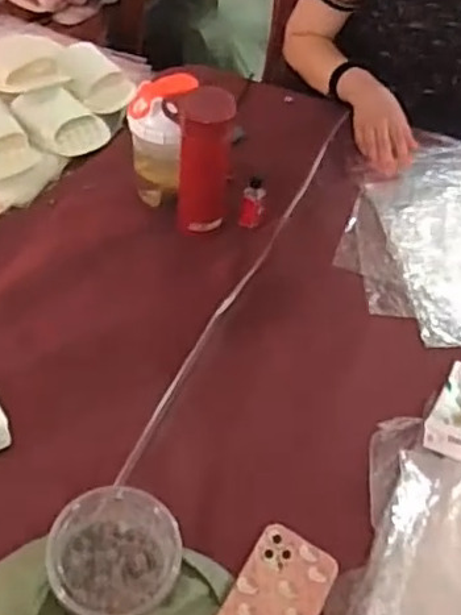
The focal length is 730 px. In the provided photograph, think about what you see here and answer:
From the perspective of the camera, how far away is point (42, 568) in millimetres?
659

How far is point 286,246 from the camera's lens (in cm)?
97.8

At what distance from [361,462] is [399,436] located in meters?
0.056

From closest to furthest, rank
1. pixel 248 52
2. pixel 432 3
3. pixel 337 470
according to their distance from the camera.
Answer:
1. pixel 337 470
2. pixel 432 3
3. pixel 248 52

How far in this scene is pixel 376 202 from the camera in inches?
41.49

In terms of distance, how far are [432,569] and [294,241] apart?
0.449 meters

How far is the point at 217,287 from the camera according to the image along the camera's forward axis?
3.123ft

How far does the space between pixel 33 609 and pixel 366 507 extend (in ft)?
1.105

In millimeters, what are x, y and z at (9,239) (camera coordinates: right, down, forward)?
(-290, -91, 964)

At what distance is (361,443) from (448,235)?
0.367m

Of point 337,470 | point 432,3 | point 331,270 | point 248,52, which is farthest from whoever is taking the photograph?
point 248,52

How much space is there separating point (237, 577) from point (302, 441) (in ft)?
0.508

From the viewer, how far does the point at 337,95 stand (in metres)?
1.140

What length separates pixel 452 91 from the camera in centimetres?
120.6

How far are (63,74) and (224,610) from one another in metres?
0.788

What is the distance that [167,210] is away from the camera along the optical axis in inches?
40.26

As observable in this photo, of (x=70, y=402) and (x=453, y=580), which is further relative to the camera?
(x=70, y=402)

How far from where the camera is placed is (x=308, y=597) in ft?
2.316

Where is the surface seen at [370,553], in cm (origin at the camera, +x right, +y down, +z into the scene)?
(13.8, 24.0, 74.0)

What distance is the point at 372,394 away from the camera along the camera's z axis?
0.854 metres

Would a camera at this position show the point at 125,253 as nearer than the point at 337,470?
No

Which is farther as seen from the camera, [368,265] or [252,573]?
[368,265]

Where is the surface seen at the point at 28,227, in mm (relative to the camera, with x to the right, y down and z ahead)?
(-271, -108, 982)
